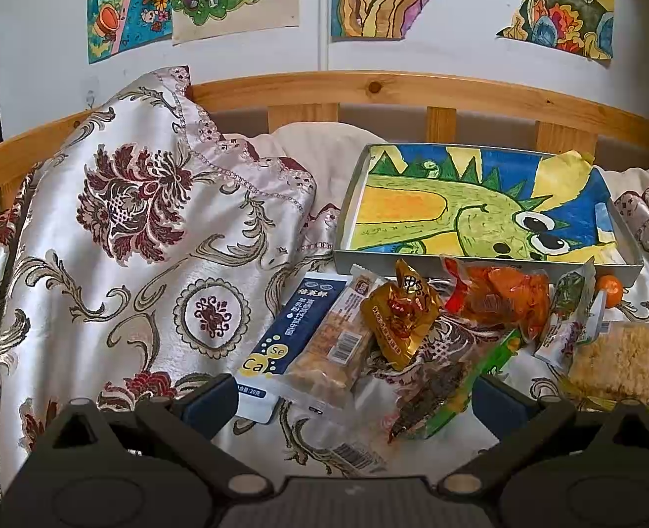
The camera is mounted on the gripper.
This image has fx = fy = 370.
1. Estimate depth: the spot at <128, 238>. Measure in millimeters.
It's roughly 355 millimeters from the lens.
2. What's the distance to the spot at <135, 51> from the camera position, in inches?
Its depth is about 23.8 inches.
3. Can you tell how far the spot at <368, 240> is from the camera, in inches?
Maybe 17.1 inches.
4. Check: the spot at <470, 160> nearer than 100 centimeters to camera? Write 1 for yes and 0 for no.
1
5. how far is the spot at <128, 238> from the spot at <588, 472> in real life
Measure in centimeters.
Looks like 40.8 centimeters.
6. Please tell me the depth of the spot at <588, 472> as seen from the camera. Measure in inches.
That's 1.9 inches.
